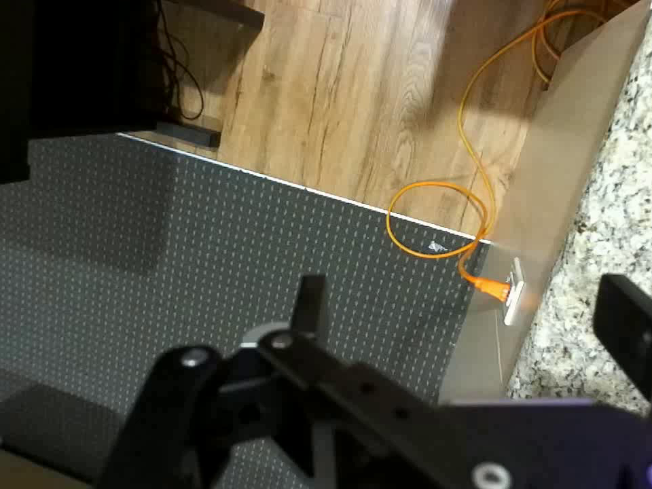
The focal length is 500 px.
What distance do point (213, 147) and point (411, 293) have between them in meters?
0.665

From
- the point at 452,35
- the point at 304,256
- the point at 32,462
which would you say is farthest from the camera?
the point at 32,462

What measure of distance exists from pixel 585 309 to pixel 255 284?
1137 mm

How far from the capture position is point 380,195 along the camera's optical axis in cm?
129.3

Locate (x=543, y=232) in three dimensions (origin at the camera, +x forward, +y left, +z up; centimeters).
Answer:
(49.3, -22.3, 1.2)

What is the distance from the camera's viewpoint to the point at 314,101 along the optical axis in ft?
4.193

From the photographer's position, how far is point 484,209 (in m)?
1.234

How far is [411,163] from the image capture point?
1.252m

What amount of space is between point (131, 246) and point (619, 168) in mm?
1408

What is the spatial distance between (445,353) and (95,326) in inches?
42.85

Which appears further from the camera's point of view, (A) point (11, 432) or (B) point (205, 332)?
(A) point (11, 432)

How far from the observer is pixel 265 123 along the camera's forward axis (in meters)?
1.329

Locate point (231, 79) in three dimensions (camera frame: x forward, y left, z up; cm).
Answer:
(132.4, 24.1, 42.8)

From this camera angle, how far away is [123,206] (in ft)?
4.907

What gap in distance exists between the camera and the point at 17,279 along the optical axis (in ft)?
5.475

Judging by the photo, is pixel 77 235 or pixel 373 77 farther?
pixel 77 235

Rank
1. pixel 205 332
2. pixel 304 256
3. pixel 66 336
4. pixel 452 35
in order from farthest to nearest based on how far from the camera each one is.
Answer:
1. pixel 66 336
2. pixel 205 332
3. pixel 304 256
4. pixel 452 35

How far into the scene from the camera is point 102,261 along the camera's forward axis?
5.139ft

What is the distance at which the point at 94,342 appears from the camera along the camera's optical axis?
1.659 metres

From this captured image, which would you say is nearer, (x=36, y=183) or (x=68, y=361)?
(x=36, y=183)

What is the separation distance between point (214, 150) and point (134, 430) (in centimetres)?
135.6

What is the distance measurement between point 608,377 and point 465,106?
2.970 ft

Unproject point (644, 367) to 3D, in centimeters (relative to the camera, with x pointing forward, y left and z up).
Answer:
(12.6, -8.5, -3.3)
